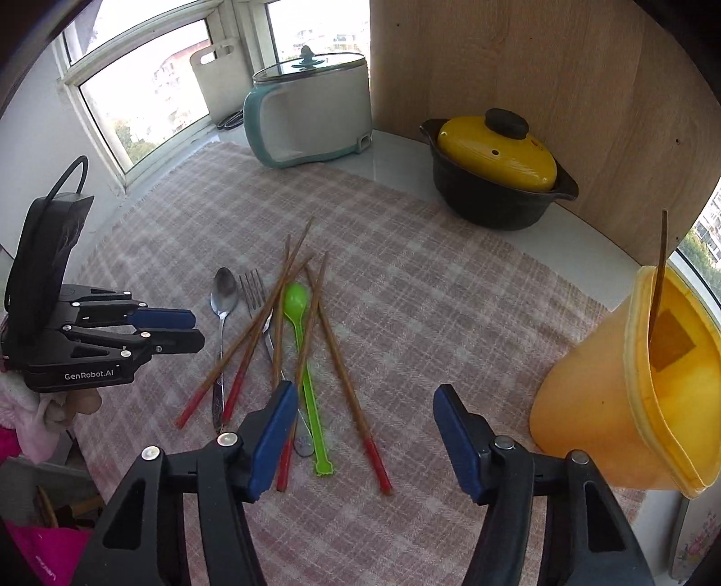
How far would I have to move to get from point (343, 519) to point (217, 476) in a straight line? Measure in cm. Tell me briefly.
15.9 centimeters or so.

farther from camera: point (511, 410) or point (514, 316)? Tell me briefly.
Probably point (514, 316).

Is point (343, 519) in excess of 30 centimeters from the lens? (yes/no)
No

